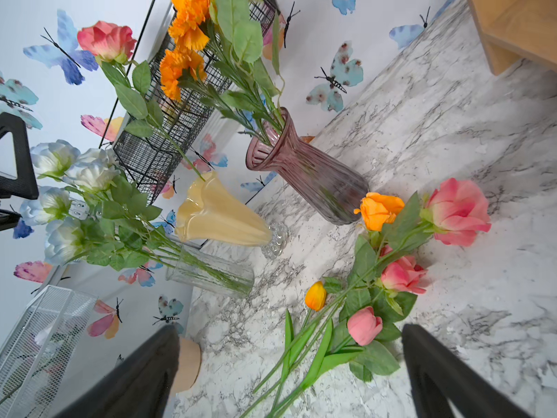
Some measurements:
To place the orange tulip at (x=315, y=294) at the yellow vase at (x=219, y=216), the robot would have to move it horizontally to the left in the image.
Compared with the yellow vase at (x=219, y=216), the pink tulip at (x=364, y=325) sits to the right in the photo.
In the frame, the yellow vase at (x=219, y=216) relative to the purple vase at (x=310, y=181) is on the left.
